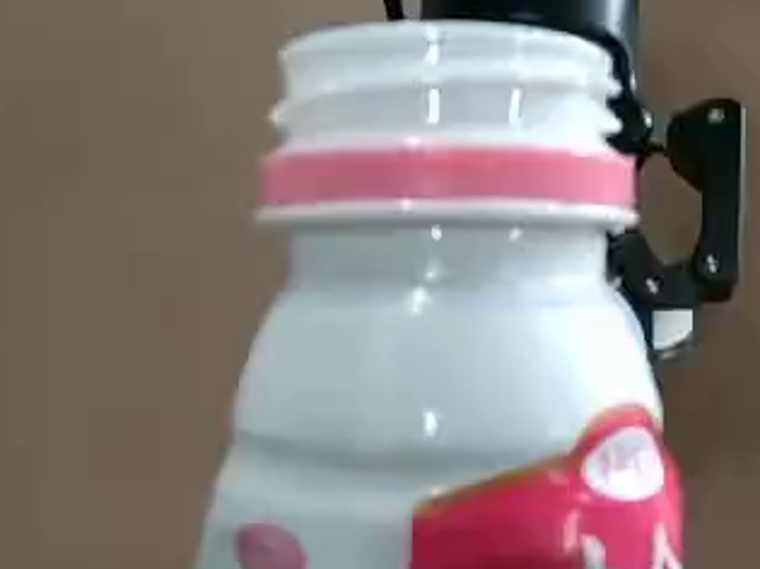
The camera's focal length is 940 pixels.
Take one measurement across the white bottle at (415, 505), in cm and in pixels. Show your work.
True span ≈ 4.6 cm
Edges: (213, 505), (679, 505)
Span in pixels = 679 - 213 = 466 px
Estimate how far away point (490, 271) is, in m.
0.088
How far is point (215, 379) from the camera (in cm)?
34.9
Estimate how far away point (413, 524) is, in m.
0.083
